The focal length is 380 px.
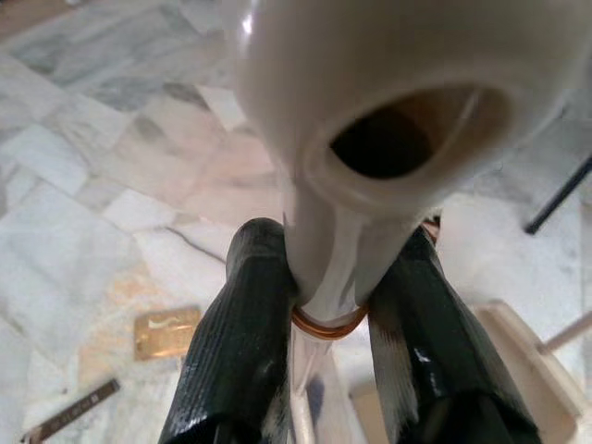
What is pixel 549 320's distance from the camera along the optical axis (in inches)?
30.88

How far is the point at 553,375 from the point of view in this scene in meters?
0.62

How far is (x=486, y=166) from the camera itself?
85 millimetres

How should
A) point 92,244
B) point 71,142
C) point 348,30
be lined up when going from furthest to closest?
point 71,142, point 92,244, point 348,30

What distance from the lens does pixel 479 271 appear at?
2.771 ft

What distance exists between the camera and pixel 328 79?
73mm

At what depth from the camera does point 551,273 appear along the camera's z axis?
0.83m

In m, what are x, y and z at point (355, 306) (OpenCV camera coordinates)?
(0.012, 0.019, 0.084)

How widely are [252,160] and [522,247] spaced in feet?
2.27

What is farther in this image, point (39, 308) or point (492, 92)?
point (39, 308)

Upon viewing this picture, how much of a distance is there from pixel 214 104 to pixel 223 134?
0.13 meters

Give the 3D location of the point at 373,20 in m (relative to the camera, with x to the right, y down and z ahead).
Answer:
(0.013, -0.036, 0.067)

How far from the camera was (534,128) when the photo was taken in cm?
7.7

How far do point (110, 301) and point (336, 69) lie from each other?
920 mm

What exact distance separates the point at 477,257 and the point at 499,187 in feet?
0.68

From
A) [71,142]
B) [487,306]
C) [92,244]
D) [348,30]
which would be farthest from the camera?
[71,142]

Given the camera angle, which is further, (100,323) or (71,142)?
(71,142)

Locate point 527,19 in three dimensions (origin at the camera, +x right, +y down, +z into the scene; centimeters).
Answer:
(3.8, -3.4, 6.4)

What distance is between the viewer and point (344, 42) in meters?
0.07

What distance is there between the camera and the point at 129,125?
3.703 ft

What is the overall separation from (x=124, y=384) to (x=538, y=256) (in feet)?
3.07

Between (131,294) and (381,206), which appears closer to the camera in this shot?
(381,206)

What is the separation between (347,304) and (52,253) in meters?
1.04
